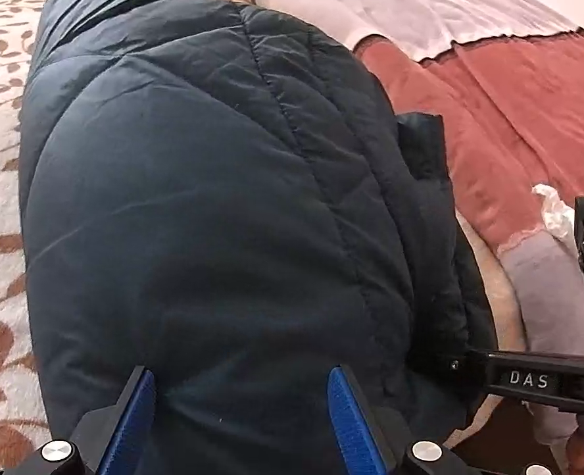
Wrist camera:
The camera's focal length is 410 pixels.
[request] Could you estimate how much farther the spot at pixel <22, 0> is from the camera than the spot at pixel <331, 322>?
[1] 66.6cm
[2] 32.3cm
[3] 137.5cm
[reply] [2]
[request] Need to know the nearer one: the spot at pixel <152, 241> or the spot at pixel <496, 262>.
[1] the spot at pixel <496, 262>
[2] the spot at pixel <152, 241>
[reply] [2]
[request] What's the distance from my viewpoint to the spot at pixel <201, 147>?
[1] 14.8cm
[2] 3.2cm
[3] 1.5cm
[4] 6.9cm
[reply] [1]
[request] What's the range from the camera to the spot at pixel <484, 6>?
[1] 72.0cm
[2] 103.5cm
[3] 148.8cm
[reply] [1]
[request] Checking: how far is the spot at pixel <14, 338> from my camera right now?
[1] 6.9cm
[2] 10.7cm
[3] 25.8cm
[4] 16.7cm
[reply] [4]
